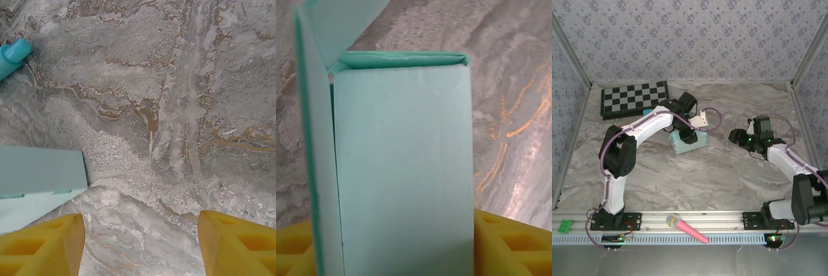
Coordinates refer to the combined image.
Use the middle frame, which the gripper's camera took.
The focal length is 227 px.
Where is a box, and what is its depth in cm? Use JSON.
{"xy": [402, 161], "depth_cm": 6.5}
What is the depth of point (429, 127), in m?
0.065
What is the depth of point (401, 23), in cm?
16.3
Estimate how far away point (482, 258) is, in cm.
7.0
